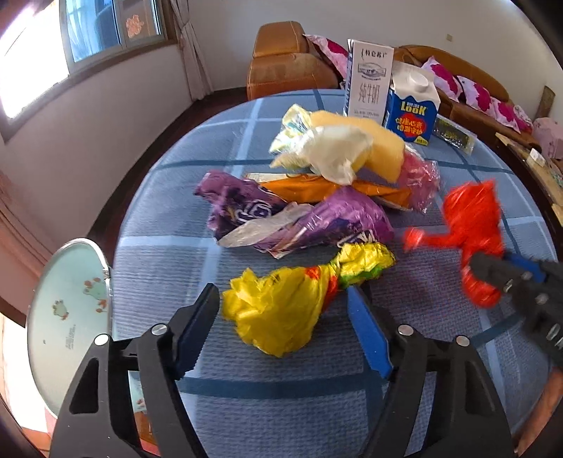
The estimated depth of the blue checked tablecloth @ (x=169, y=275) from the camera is 5.5 inches.
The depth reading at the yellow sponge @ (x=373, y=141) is 5.4 inches.
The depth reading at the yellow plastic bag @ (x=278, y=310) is 3.8 inches.
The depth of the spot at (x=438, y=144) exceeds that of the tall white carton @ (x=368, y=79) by 1.5 inches.
